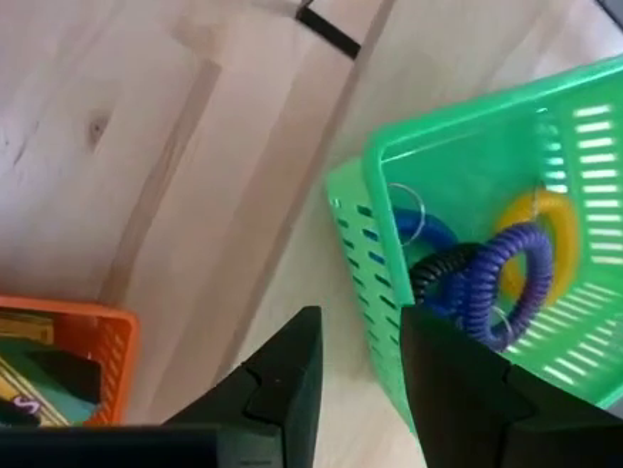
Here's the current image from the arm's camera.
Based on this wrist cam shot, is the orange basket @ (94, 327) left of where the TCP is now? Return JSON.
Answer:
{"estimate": true}
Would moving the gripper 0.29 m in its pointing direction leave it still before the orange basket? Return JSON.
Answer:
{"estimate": false}
